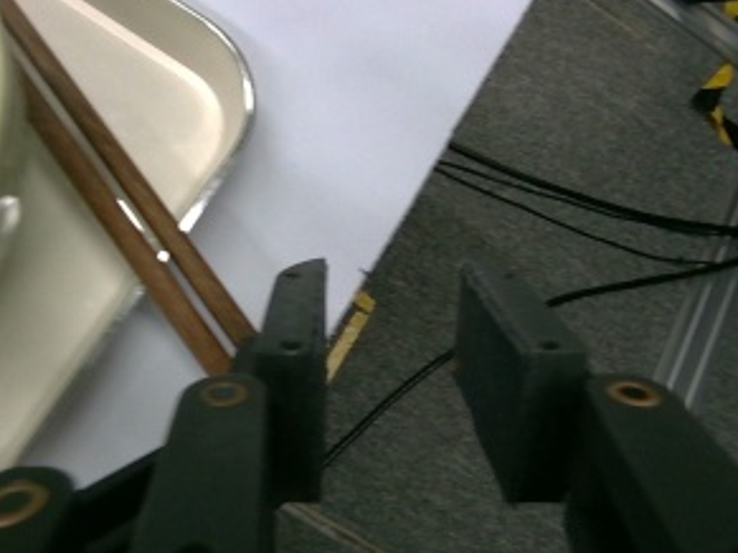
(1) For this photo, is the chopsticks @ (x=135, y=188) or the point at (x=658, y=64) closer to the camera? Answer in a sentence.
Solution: Comparing the chopsticks @ (x=135, y=188) with the point at (x=658, y=64), the nearer to the camera is the chopsticks @ (x=135, y=188).
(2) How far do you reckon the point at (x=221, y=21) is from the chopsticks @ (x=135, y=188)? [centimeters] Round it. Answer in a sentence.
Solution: The point at (x=221, y=21) and the chopsticks @ (x=135, y=188) are 7 centimetres apart.
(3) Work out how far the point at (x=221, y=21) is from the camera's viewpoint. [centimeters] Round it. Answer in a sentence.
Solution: Looking through the camera, the point at (x=221, y=21) is about 17 centimetres away.
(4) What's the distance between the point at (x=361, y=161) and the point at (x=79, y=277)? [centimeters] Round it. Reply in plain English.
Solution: Straight-line distance, the point at (x=361, y=161) to the point at (x=79, y=277): 9 centimetres.
